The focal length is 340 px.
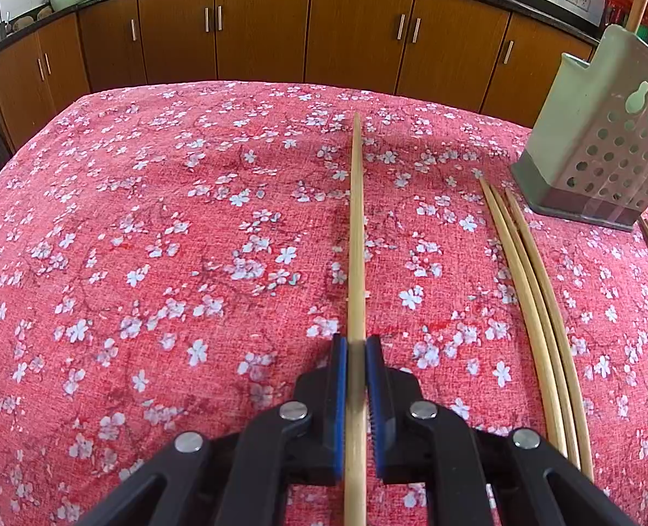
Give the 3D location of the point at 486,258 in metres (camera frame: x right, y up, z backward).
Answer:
(0.087, 0.003, -0.166)

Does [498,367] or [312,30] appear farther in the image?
[312,30]

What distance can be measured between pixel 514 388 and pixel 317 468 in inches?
3.96

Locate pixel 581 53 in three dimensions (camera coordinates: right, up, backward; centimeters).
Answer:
(105.1, 89.6, -87.7)

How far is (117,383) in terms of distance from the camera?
11.1 cm

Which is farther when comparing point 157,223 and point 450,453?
point 157,223

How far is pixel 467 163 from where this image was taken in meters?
0.222

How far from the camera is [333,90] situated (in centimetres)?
28.4

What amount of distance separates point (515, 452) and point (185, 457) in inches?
2.92

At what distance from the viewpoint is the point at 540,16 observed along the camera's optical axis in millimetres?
831

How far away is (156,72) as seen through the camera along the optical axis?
121.6cm

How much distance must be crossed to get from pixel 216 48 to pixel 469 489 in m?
1.510

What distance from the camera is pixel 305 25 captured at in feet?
3.446

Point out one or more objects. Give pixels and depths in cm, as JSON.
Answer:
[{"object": "pale bamboo chopstick", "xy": [357, 248], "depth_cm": 15.7}, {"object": "red floral tablecloth", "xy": [136, 264], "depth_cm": 14.8}, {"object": "grey perforated plastic utensil holder", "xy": [608, 144], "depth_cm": 14.6}]

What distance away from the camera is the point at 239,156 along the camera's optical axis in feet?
0.670

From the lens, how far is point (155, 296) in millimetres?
138

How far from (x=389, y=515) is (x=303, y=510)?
0.097 ft

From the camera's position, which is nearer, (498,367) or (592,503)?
(592,503)
